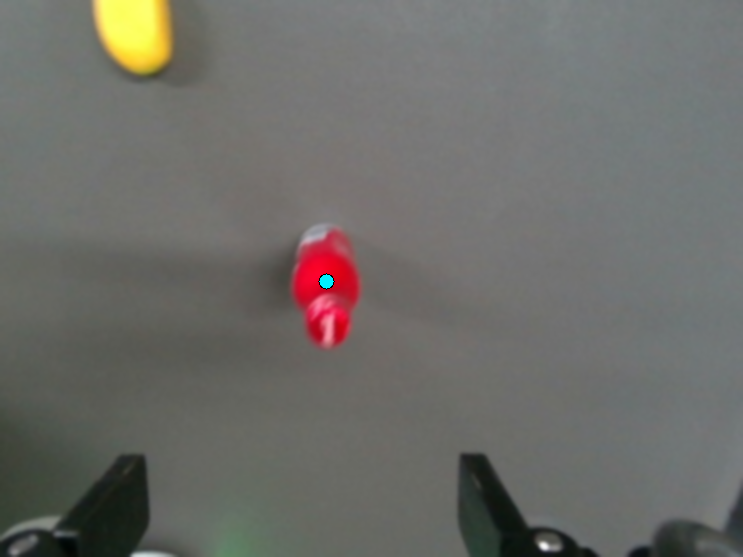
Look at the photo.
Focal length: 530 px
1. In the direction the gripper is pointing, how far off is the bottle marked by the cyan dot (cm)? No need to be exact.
21 cm
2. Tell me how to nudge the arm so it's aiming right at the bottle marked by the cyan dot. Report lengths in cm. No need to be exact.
Right 1 cm and up 3 cm
